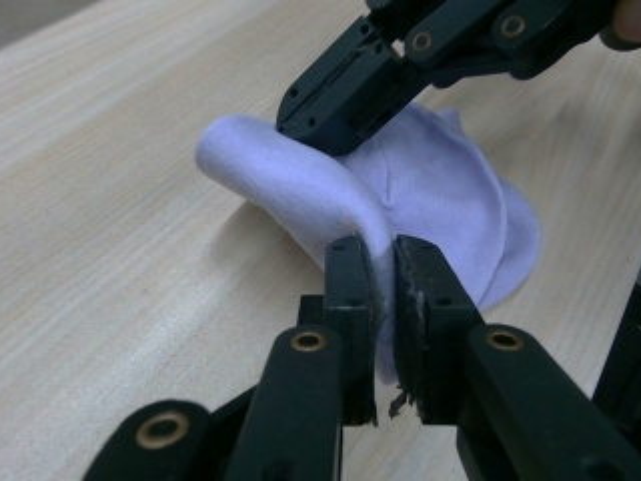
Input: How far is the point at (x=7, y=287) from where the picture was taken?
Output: Approximately 126 mm.
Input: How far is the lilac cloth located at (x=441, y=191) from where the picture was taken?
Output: Approximately 136 mm.
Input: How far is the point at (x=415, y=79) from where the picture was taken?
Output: Approximately 116 mm.
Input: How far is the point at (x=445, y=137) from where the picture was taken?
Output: Approximately 141 mm.
